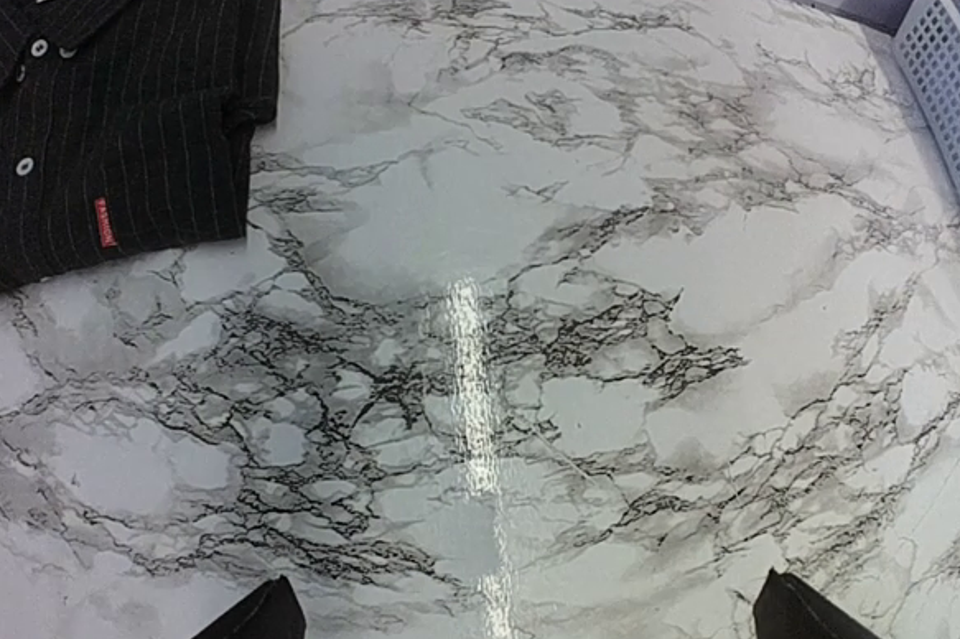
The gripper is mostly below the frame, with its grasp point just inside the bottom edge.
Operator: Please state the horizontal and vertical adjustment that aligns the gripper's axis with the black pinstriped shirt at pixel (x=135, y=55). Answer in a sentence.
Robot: Aligning the claw with the black pinstriped shirt at pixel (x=135, y=55) in gripper coordinates takes 23 centimeters left and 13 centimeters up.
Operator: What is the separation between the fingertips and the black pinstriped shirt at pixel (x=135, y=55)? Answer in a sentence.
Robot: The straight-line distance between the gripper tips and the black pinstriped shirt at pixel (x=135, y=55) is 35 centimeters.
